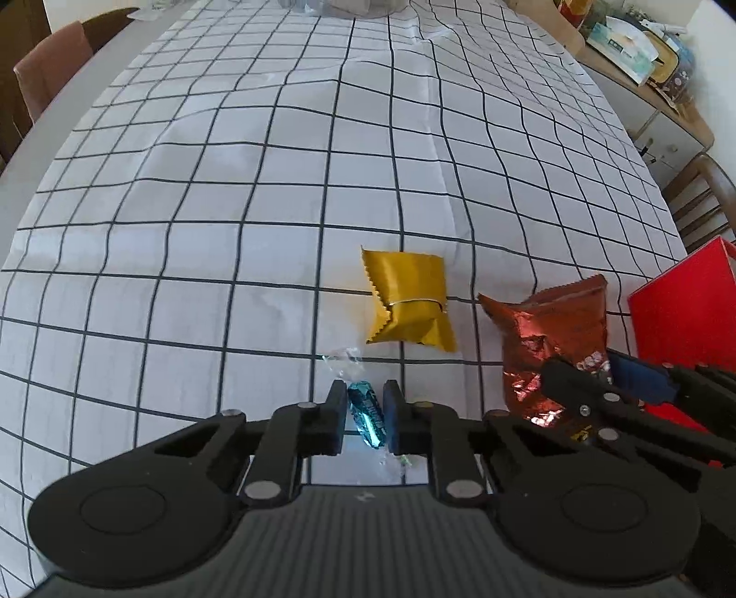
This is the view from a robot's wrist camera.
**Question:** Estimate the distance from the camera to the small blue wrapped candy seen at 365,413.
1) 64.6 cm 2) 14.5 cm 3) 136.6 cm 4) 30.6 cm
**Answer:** 2

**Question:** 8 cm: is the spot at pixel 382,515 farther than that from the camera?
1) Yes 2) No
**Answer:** 2

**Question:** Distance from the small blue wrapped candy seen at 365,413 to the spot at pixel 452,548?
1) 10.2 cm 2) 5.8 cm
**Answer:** 1

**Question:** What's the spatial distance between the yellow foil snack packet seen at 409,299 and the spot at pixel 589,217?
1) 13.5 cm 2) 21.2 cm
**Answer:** 2

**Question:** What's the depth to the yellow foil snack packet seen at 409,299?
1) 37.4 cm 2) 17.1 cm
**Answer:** 2

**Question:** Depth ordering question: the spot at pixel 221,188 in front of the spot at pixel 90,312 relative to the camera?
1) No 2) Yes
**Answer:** 1

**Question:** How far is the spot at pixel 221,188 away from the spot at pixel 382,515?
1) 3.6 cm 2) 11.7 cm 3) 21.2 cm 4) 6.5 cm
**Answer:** 3

